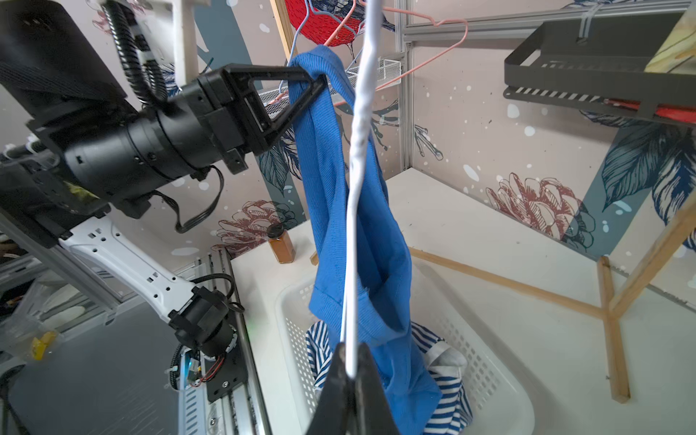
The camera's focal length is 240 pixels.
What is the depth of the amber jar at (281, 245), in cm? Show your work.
Real span ≈ 10.7 cm
Edges: (273, 224), (288, 262)
Span in pixels = √((288 - 273)² + (262 - 224)²) = 41 px
Distance from the camera = focal length × real span / span in pixels = 240 × 10.7 / 41 = 62.6 cm
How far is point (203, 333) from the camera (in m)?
0.424
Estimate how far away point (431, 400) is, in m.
0.316
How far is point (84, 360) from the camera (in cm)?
54.7
